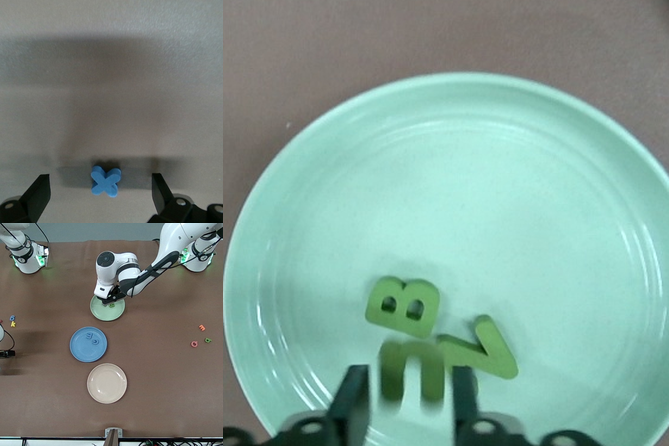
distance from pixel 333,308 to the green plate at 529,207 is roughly 10.0 cm
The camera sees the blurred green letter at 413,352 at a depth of 19.3 cm.
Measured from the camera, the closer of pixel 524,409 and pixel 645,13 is pixel 645,13.
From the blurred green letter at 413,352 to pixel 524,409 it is 6.7 cm.
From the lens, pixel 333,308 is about 21.1 cm away.
